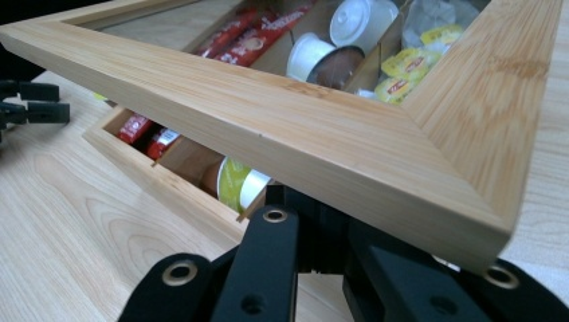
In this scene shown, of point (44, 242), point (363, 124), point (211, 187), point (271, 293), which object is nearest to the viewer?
point (271, 293)

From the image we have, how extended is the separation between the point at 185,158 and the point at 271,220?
0.12 m

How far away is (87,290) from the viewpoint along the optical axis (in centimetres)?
21.2

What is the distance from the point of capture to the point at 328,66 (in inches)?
7.96

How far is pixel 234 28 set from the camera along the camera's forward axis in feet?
0.77

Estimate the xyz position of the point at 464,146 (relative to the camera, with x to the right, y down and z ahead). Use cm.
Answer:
(3.8, -0.3, 6.2)

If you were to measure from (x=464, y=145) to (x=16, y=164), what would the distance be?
0.44 metres

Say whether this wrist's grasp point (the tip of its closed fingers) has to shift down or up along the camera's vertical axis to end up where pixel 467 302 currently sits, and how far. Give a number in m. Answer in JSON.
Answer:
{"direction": "down", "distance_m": 0.017}

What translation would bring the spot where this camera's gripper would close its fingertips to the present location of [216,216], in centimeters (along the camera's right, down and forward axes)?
(-4.0, 1.9, 2.3)

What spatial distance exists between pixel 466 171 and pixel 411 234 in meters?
0.02

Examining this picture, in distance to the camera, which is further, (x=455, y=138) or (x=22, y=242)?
(x=22, y=242)

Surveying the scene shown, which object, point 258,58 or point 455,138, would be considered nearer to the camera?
point 455,138

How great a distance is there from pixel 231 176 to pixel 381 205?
0.402 feet

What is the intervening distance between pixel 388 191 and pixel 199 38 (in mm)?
218

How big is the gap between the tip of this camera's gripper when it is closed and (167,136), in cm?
10.5

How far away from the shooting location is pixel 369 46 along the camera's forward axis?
0.693 ft

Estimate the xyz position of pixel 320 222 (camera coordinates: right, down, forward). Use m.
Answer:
(0.010, 0.017, 0.080)

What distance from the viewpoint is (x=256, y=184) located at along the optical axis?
0.540 ft

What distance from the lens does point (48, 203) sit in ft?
0.92

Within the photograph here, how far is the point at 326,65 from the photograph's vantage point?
0.20m

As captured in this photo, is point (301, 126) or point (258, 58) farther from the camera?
point (258, 58)

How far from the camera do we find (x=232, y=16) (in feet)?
0.81

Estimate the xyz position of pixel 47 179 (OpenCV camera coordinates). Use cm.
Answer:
(-24.6, 1.9, 30.2)

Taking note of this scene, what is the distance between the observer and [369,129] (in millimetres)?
69

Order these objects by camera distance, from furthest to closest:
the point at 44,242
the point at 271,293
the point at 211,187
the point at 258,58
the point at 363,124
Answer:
the point at 44,242 → the point at 258,58 → the point at 211,187 → the point at 363,124 → the point at 271,293

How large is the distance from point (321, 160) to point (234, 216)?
0.267ft

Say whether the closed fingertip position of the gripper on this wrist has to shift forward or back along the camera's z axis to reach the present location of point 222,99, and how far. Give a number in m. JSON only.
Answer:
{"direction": "back", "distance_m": 0.028}
